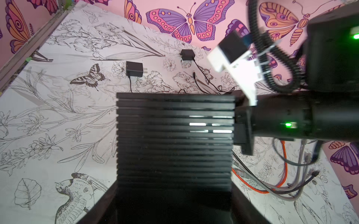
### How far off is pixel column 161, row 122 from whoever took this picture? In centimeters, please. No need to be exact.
It's about 7 cm away.

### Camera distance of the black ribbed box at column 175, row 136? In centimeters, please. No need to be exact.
Approximately 7 cm.

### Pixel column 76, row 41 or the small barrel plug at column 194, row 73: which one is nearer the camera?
The nearer one is pixel column 76, row 41.

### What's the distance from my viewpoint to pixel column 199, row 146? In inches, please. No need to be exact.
I'd estimate 3 in.

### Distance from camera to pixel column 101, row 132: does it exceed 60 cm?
no

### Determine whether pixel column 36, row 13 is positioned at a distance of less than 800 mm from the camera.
yes

